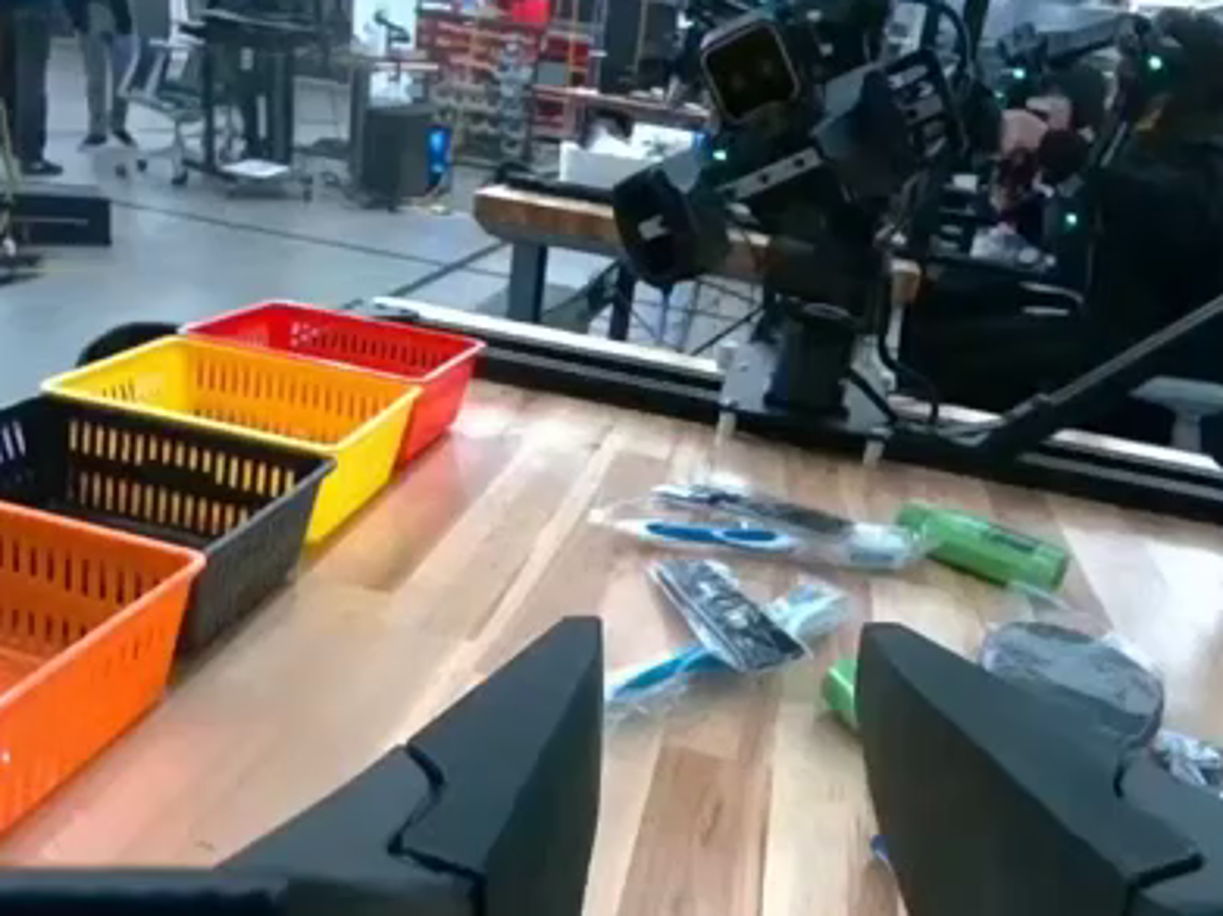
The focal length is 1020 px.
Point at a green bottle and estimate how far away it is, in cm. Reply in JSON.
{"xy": [974, 545], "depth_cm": 56.8}
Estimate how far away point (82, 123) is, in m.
4.461
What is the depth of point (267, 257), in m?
4.283
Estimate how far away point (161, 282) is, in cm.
388.7
